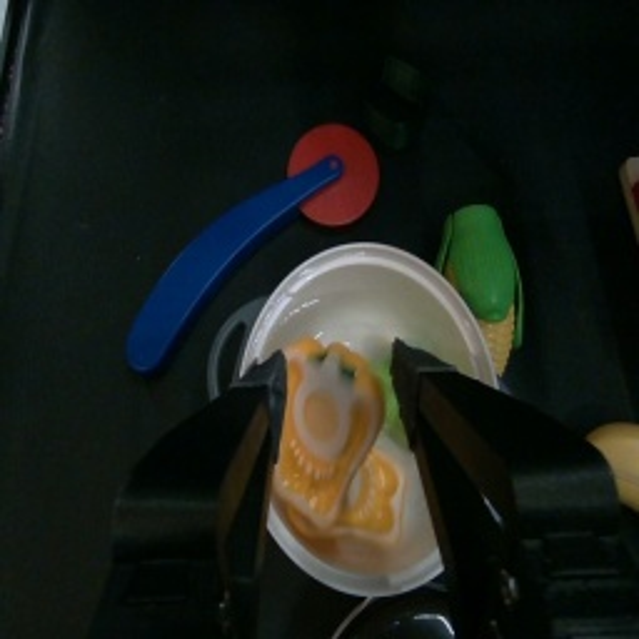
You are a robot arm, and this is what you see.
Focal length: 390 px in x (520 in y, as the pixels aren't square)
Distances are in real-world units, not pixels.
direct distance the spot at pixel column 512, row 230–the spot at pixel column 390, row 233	68 millimeters
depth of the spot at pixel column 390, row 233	213 millimeters
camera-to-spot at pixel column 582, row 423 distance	190 millimeters
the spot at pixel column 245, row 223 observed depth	208 millimeters
